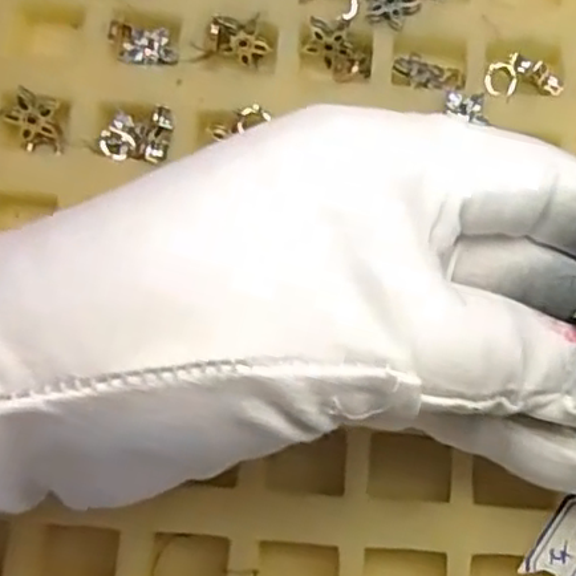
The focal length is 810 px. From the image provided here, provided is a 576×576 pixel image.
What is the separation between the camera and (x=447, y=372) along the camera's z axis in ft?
0.451

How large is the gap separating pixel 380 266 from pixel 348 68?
102mm

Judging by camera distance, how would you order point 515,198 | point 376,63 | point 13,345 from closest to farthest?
point 13,345
point 515,198
point 376,63

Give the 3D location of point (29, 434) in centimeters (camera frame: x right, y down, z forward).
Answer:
(-3.8, 2.2, 13.2)

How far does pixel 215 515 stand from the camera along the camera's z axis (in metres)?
0.196

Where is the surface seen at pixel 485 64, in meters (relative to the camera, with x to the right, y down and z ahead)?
(0.053, -0.059, 0.210)

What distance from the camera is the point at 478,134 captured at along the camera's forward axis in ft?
0.487

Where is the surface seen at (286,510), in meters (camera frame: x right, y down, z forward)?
(0.000, 0.053, 0.196)

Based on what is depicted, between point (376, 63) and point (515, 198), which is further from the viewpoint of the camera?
point (376, 63)

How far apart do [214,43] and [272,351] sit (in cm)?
11.9

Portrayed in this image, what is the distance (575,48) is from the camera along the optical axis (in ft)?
0.684

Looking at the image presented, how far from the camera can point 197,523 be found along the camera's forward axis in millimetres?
196

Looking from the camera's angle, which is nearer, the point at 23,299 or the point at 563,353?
the point at 23,299

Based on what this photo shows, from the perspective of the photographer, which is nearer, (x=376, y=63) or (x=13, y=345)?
(x=13, y=345)

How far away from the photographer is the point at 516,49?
20.9cm

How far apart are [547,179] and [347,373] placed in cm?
5.6

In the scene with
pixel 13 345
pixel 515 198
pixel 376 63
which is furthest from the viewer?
pixel 376 63

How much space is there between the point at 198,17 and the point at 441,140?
100 millimetres

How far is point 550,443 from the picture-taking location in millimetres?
164

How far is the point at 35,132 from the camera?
223 mm

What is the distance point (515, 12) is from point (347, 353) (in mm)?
127

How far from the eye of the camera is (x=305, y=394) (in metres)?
0.130

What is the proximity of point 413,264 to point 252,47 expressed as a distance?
0.350 ft
